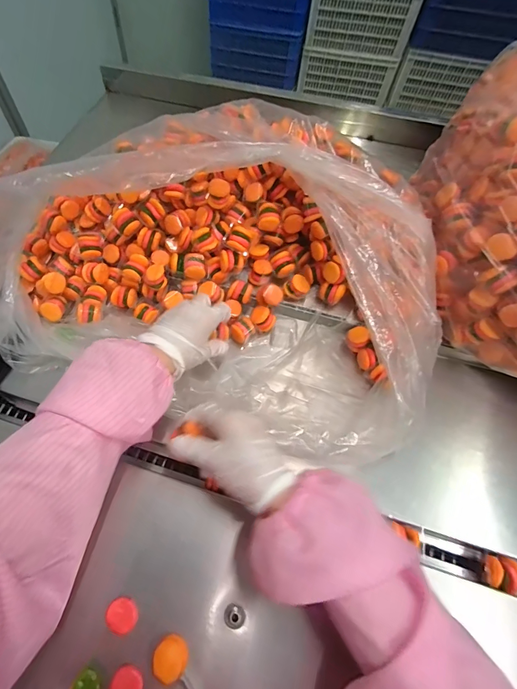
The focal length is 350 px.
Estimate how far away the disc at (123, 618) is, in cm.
33.9
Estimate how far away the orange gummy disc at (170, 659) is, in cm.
31.8
